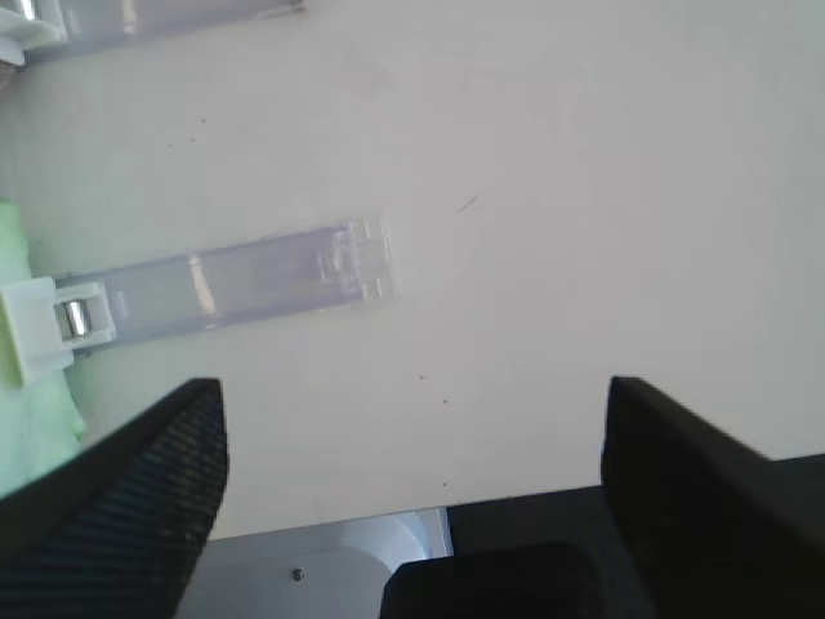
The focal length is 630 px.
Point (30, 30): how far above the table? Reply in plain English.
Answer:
Point (30, 30) is 0.017 m above the table.
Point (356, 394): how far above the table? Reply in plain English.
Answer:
Point (356, 394) is 0.000 m above the table.
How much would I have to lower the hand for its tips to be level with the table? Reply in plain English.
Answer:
To bring its tips level with the table, the hand must descend 0.152 m.
